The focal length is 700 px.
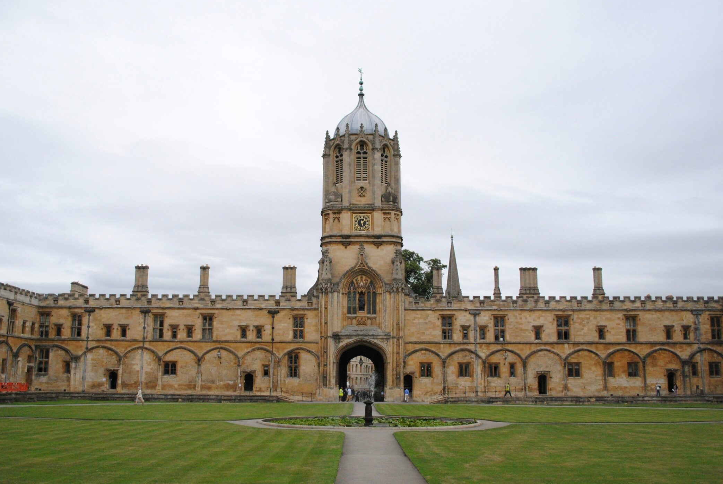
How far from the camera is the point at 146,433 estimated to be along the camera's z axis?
2149cm

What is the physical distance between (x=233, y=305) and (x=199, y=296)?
3.03 m

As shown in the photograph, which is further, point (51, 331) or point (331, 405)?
point (51, 331)

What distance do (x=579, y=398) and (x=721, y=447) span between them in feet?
97.3

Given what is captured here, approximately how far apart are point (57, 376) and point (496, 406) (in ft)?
121

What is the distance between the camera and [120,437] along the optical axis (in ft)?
66.3

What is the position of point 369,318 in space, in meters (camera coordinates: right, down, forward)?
(0.69, 6.29, 57.17)

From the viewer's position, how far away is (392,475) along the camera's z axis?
1486cm

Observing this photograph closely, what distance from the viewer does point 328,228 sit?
59707 millimetres

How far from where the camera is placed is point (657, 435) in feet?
73.7

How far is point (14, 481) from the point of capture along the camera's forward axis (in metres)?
12.7

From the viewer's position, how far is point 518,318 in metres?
58.6

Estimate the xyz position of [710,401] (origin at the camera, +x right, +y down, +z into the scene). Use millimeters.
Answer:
(24438, 11171, 49443)

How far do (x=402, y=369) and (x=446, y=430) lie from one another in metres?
31.3

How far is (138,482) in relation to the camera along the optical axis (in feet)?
42.2

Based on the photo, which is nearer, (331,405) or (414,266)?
(331,405)

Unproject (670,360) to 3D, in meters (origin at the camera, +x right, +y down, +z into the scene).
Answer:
(25.51, 9.79, 58.21)

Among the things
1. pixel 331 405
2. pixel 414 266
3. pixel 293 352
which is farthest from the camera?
pixel 414 266

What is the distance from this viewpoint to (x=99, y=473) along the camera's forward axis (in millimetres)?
13773

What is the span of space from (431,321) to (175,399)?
2193 cm

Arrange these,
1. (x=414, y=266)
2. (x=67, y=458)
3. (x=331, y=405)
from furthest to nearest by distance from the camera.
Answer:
(x=414, y=266) → (x=331, y=405) → (x=67, y=458)

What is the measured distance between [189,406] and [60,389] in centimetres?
2377

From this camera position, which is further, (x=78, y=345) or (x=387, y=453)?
(x=78, y=345)
